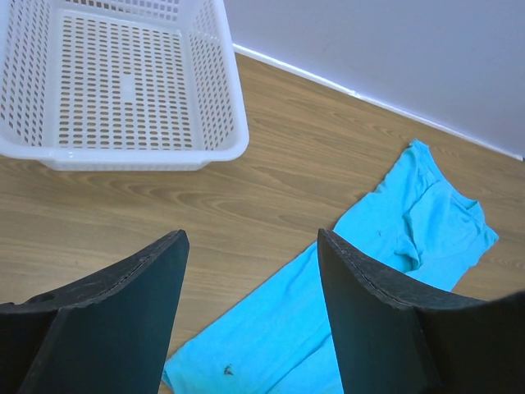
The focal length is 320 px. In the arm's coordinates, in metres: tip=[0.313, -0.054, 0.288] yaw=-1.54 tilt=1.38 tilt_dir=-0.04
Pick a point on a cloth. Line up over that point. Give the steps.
Cloth: at (271, 345)
Going straight down, the gripper lands at: (175, 315)
Error right in the picture ≈ 0.122 m
Error up in the picture ≈ -0.030 m
Picture right, in the arm's axes = (cos(yaw), sin(yaw)) = (cos(-1.54), sin(-1.54)) = (0.031, -1.000)
Picture up, in the arm's axes = (-sin(yaw), cos(yaw)) = (1.000, 0.031)
Move = error right × picture right + error up × picture up = 0.122 × (0.031, -1.000) + (-0.030) × (1.000, 0.031) = (-0.026, -0.123) m
Target = tip + move = (0.313, -0.054) + (-0.026, -0.123) = (0.287, -0.177) m
Distance to move = √((-0.026)² + (-0.123)²) = 0.126 m
Lined up already (within 0.02 m)? 0.126 ≥ 0.02, so no
